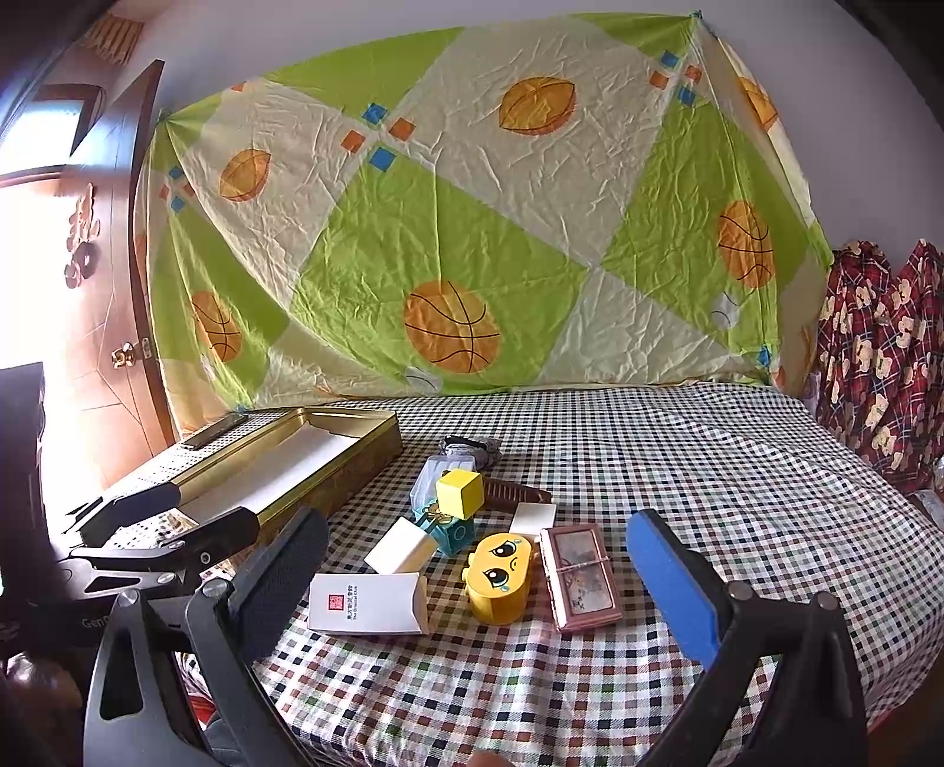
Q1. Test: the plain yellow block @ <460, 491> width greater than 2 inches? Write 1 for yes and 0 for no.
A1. 0

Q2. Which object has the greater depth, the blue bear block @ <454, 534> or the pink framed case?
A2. The blue bear block.

